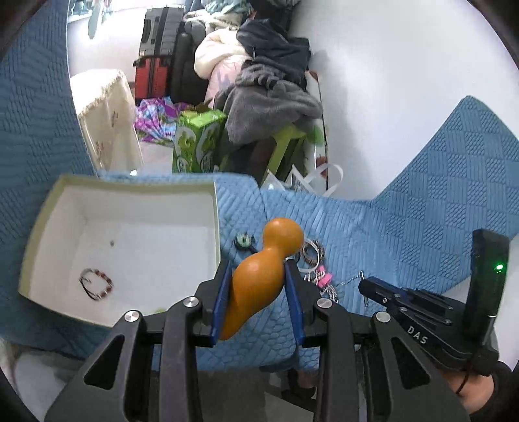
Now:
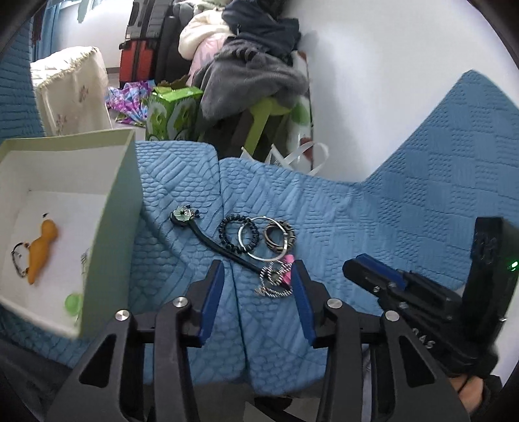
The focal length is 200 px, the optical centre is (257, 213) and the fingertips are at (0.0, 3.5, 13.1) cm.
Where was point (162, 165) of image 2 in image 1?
[216, 197]
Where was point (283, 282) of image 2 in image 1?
[318, 286]
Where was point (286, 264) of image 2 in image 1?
[319, 273]
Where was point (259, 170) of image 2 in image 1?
[293, 199]
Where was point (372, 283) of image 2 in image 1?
[381, 296]
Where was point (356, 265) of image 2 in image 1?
[369, 283]
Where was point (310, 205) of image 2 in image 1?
[332, 224]
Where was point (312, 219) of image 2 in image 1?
[334, 236]
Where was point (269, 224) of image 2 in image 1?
[305, 244]
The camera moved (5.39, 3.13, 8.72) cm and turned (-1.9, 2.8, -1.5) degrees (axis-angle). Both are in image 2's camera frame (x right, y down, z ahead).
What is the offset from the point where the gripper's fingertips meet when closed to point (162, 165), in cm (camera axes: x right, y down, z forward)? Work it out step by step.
Match in image 1: (216, 197)
Lens distortion: too large to triangulate
Depth by eye ≈ 28.3 cm
Right of the camera ≈ -14.8 cm
Down from the camera ≈ -7.6 cm
Offset = (right, down, depth) − fingertips = (-14.8, -7.6, 28.3) − (0.0, 3.5, 13.1) = (-14.8, -11.1, 15.2) cm
Between the fingers? no
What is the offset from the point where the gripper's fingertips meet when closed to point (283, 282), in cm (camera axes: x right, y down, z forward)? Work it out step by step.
Match in image 1: (318, 286)
Lens distortion: too large to triangulate
Depth by eye ≈ 23.2 cm
Right of the camera ≈ 3.2 cm
Down from the camera ≈ 8.3 cm
Offset = (right, down, depth) − fingertips = (3.2, 8.3, 23.2) − (0.0, 3.5, 13.1) = (3.2, 4.8, 10.1) cm
Between the fingers? no
